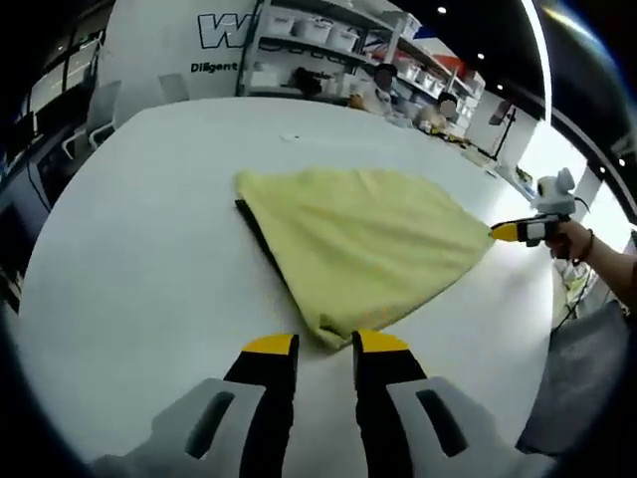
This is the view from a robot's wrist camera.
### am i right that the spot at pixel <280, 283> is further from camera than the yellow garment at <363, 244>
No

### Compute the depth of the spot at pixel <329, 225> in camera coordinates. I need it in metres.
0.207

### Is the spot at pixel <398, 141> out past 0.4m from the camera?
Yes

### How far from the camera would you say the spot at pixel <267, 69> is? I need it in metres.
1.533

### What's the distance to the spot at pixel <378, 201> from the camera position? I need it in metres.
0.264

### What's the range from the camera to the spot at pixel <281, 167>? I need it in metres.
0.282

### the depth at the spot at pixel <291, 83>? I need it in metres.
1.830

